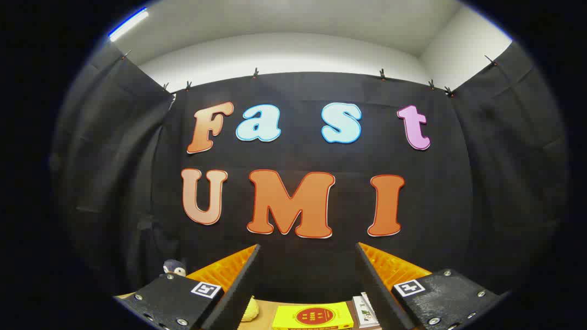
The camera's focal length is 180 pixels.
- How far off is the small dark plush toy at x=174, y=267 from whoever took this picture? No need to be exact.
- About 44 centimetres.
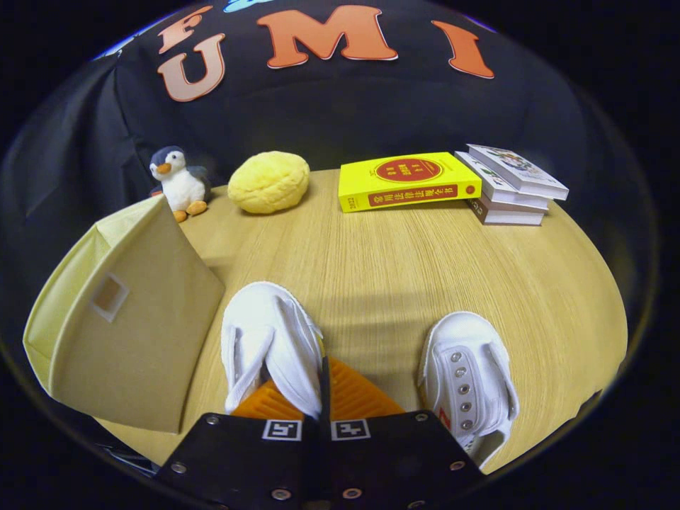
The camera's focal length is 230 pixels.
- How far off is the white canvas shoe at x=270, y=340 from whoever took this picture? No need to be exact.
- About 11 centimetres.
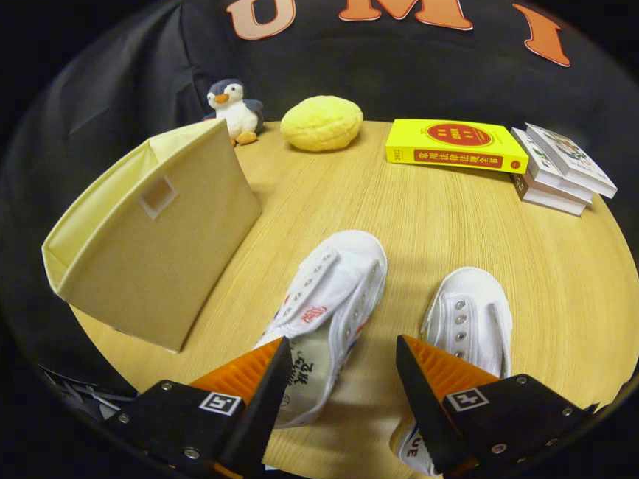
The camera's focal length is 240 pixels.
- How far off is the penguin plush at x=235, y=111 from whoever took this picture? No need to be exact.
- About 49 centimetres.
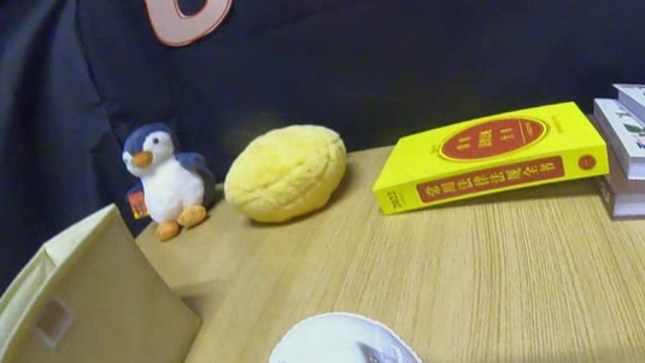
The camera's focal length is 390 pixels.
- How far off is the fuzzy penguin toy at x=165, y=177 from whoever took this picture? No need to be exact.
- About 65 centimetres.
